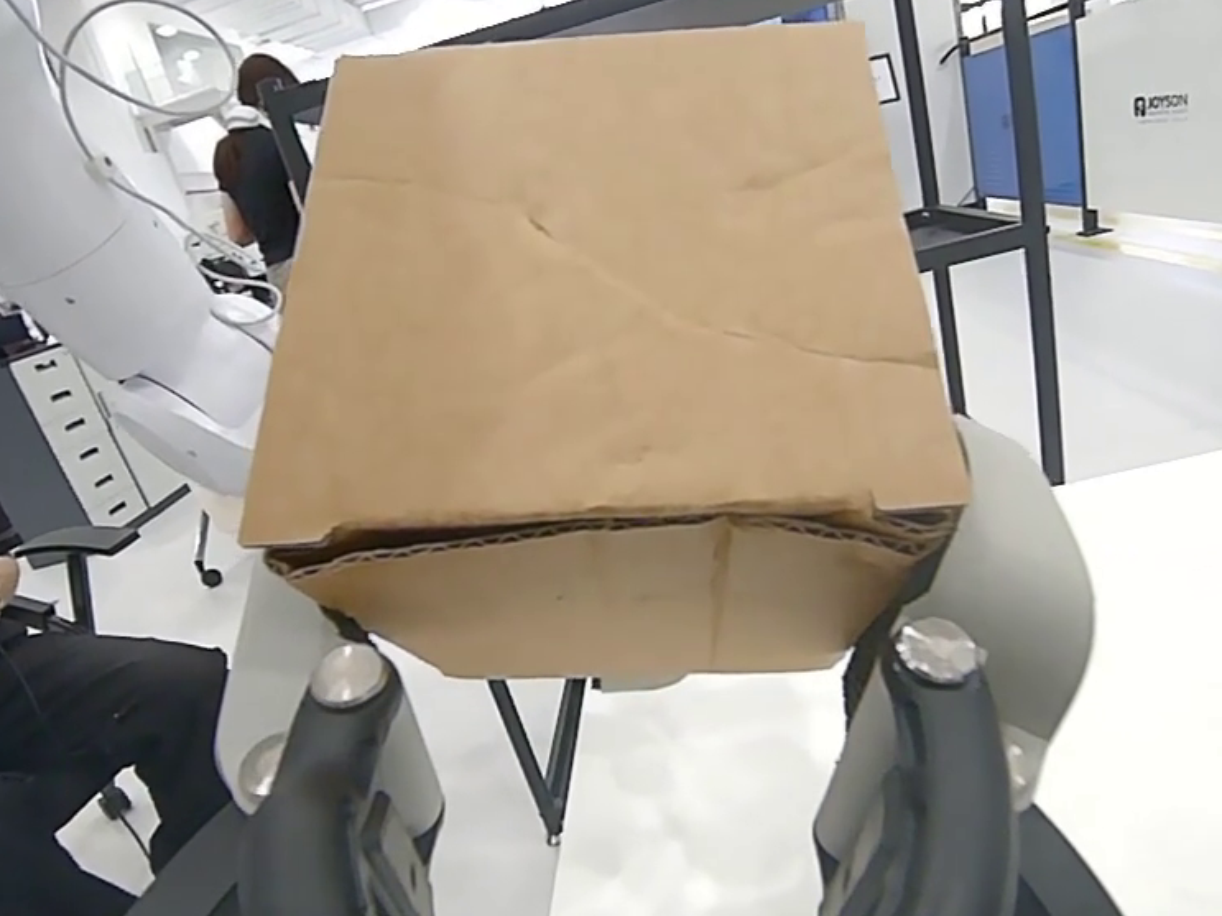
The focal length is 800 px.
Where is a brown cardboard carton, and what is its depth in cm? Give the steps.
Location: (611, 393)
Edges: (271, 376), (931, 339)
Size in pixels = √((931 − 271)² + (376 − 339)²) = 661 px
Physical size ≈ 7.6 cm
Depth = focal length × physical size ÷ size in pixels = 800 × 7.6 ÷ 661 = 9.2 cm
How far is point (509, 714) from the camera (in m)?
1.057
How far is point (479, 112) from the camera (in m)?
0.103
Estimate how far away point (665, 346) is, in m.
0.090
